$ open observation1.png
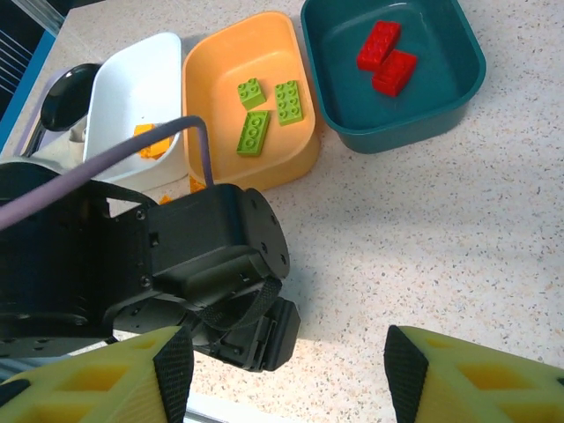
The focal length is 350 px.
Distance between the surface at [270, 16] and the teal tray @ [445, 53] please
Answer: Roughly 0.228 metres
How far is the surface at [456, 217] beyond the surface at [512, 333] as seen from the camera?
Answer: Roughly 0.050 metres
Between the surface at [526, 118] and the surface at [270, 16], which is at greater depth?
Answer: The surface at [270, 16]
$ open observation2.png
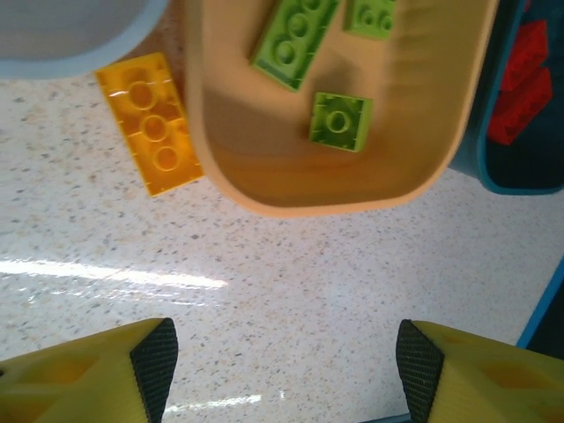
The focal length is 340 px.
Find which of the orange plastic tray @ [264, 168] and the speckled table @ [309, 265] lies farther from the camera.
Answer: The speckled table
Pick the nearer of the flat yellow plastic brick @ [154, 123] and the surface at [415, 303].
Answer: The flat yellow plastic brick @ [154, 123]
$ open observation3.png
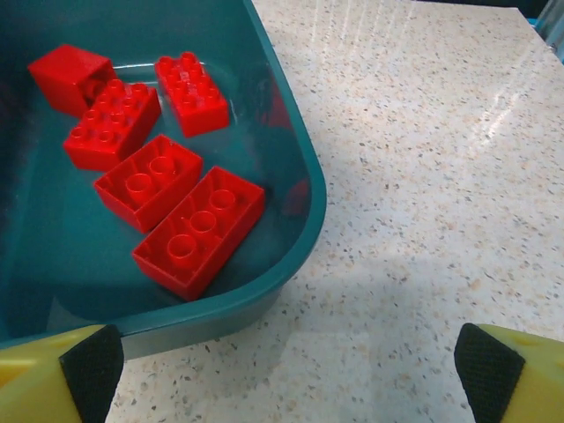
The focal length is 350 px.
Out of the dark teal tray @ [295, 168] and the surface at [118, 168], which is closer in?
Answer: The dark teal tray @ [295, 168]
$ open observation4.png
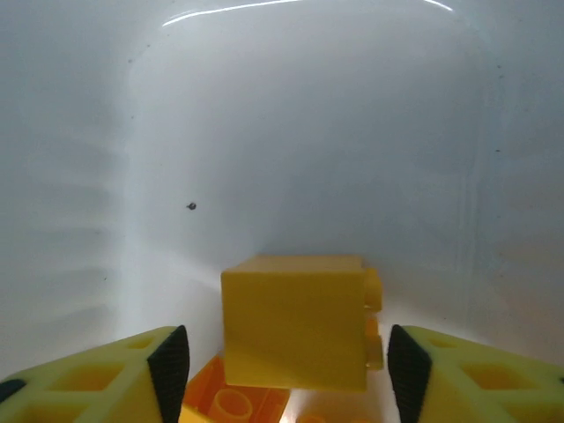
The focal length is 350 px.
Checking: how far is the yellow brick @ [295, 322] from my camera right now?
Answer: Roughly 0.091 metres
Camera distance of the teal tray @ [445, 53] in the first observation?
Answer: Roughly 0.406 metres
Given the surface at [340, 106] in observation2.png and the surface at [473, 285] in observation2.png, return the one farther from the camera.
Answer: The surface at [473, 285] in observation2.png
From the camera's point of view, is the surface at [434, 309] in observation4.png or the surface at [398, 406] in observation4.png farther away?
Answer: The surface at [434, 309] in observation4.png
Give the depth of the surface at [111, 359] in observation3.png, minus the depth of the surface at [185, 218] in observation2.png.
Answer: -0.123 metres
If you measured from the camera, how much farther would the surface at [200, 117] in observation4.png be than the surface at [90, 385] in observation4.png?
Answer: Roughly 0.058 metres
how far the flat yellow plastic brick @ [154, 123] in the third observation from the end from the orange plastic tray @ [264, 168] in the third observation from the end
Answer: Roughly 0.072 metres
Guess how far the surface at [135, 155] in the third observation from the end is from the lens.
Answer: Roughly 0.168 metres
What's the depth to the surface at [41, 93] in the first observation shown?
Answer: Roughly 0.700 metres
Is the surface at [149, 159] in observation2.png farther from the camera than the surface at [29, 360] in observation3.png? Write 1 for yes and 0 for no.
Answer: 1
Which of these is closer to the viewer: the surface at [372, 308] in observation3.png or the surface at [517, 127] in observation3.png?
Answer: The surface at [372, 308] in observation3.png
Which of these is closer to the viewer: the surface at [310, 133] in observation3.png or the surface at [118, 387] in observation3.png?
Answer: The surface at [118, 387] in observation3.png
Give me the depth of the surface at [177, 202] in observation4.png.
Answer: Roughly 0.132 metres
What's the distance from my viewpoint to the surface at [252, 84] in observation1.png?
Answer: Roughly 0.480 metres
